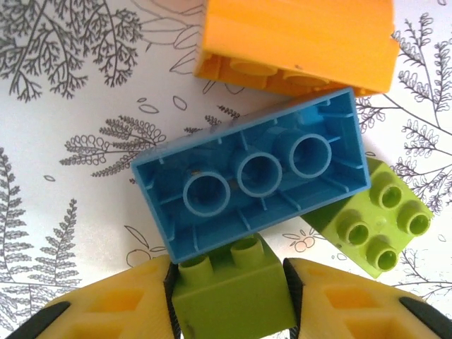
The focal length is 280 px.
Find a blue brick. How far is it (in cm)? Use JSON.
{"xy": [254, 181], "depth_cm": 8.6}
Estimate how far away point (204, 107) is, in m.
0.093
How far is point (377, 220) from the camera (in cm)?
9.2
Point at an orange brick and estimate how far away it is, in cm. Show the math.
Pixel: (296, 43)
Endpoints: (200, 48), (398, 48)
Size in pixels = 398 − 200 = 198 px
Real size ≈ 4.7 cm
Depth = focal length × real size ÷ size in pixels = 280 × 4.7 ÷ 198 = 6.6 cm
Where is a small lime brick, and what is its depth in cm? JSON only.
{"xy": [226, 307], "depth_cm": 7.6}
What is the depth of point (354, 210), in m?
0.090
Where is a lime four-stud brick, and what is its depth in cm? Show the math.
Pixel: (371, 218)
Endpoints: (340, 250), (405, 184)
Size in pixels = √((405 − 340)² + (250 − 184)²) = 93 px
Real size ≈ 3.1 cm
Depth = focal length × real size ÷ size in pixels = 280 × 3.1 ÷ 93 = 9.3 cm
